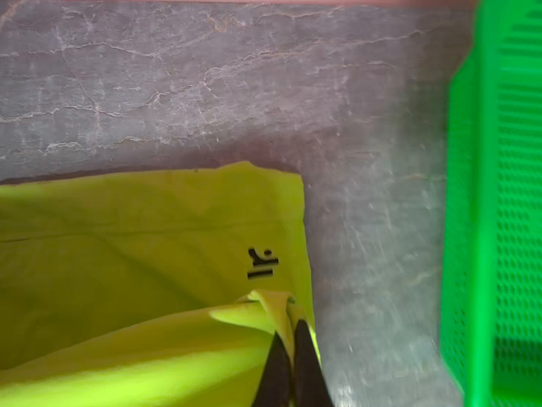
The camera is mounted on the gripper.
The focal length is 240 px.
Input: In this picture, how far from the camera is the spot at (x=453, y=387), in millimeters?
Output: 236
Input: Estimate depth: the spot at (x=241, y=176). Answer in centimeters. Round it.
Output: 26
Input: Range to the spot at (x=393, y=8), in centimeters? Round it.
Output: 27
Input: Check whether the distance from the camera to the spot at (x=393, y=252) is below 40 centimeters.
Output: Yes
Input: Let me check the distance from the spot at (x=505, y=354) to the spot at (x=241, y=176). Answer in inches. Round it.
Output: 12
